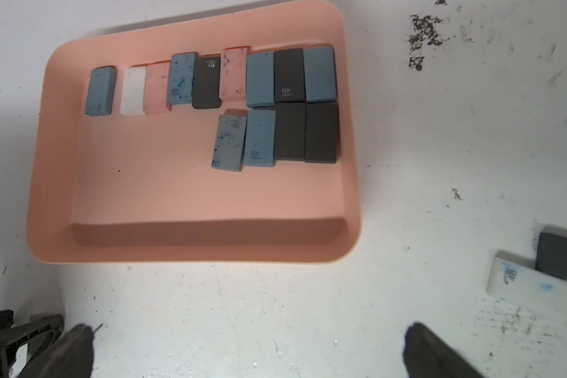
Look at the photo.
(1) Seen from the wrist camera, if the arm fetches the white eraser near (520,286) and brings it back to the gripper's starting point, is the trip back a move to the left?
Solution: yes
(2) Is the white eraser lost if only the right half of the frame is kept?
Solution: no
